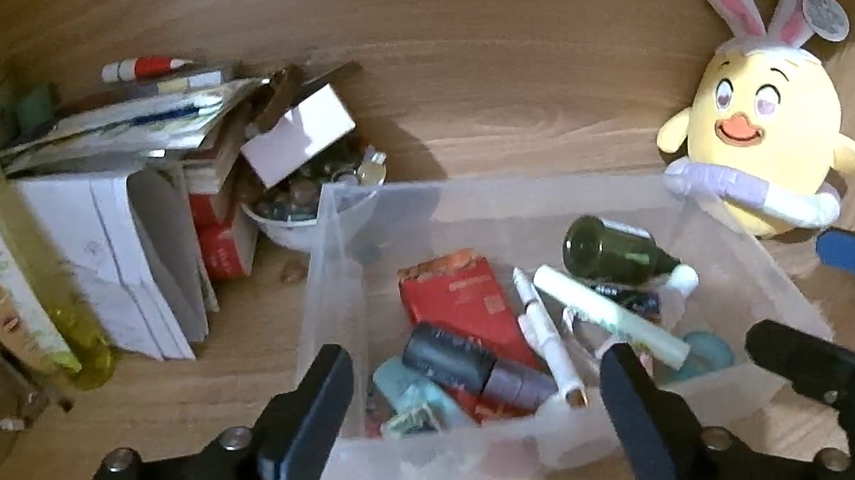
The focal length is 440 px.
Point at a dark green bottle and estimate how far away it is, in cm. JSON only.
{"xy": [602, 249], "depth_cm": 26.5}
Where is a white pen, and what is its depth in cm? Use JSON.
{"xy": [550, 349], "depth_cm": 21.3}
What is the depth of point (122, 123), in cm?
18.4
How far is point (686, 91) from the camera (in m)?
0.395
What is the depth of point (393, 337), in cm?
25.7
